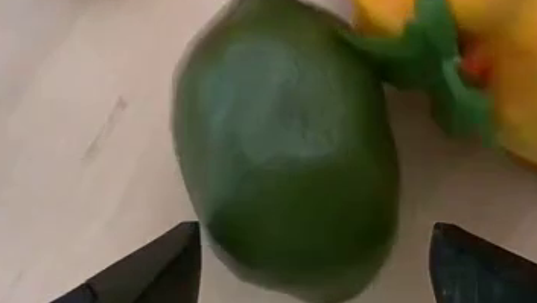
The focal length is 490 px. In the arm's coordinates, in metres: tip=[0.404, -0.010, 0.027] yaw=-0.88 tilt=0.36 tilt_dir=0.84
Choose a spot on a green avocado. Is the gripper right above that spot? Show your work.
Green avocado: pixel (285, 162)
Where the gripper would land: (300, 244)
Gap right in the image ~ -0.003 m
Gap up in the image ~ 0.018 m
Image right, in the arm's axes = (cos(yaw), sin(yaw)) = (cos(-0.88), sin(-0.88)) = (0.637, -0.771)
Image up, in the arm's axes = (-sin(yaw), cos(yaw)) = (0.771, 0.637)
Move = gap right * image right + gap up * image up = -0.003 * (0.637, -0.771) + 0.018 * (0.771, 0.637) = (0.012, 0.014) m
Target = tip + move = (0.404, -0.010) + (0.012, 0.014) = (0.416, 0.004) m
Length of the move = sqrt(0.012**2 + 0.014**2) = 0.018 m
Lined up (within 0.02 m)? 0.018 < 0.02, so yes
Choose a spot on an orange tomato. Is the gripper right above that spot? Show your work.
Orange tomato: pixel (525, 2)
Where the gripper would land: (300, 244)
Gap right in the image ~ 0.036 m
Gap up in the image ~ 0.045 m
Image right, in the arm's axes = (cos(yaw), sin(yaw)) = (cos(-0.88), sin(-0.88)) = (0.637, -0.771)
Image up, in the arm's axes = (-sin(yaw), cos(yaw)) = (0.771, 0.637)
Move = gap right * image right + gap up * image up = 0.036 * (0.637, -0.771) + 0.045 * (0.771, 0.637) = (0.058, 0.001) m
Target = tip + move = (0.404, -0.010) + (0.058, 0.001) = (0.462, -0.009) m
Length of the move = sqrt(0.058**2 + 0.001**2) = 0.058 m
Lined up (within 0.02 m)? 0.058 >= 0.02, so no
